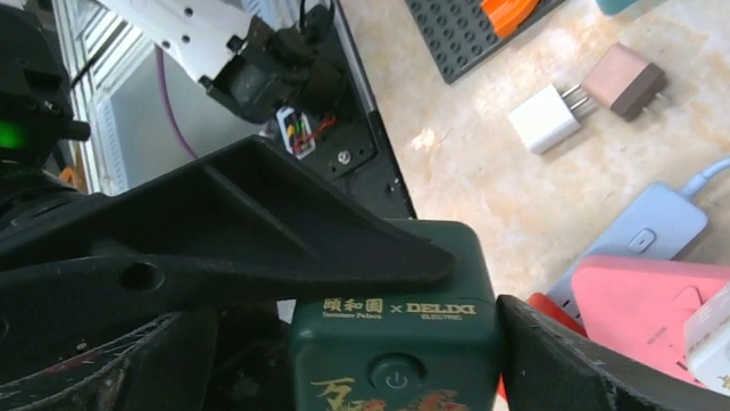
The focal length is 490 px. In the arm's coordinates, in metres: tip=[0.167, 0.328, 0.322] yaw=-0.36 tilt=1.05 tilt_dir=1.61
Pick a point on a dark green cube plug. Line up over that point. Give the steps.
Dark green cube plug: pixel (397, 352)
Where the gripper would land: (355, 304)
Gap right in the picture ≈ 0.024 m
Gap up in the picture ≈ -0.010 m
Picture right, in the arm's axes = (cos(yaw), sin(yaw)) = (cos(-0.36), sin(-0.36)) = (0.936, -0.352)
Picture up, in the arm's axes = (-sin(yaw), cos(yaw)) = (0.352, 0.936)
Move = gap right · picture right + gap up · picture up = 0.024 · (0.936, -0.352) + (-0.010) · (0.352, 0.936) = (0.019, -0.018) m
Target = tip + move = (0.167, 0.328) + (0.019, -0.018) = (0.186, 0.310) m
Length of the move = √(0.019² + (-0.018)²) = 0.026 m
Already lined up (within 0.02 m)? 0.026 ≥ 0.02, so no
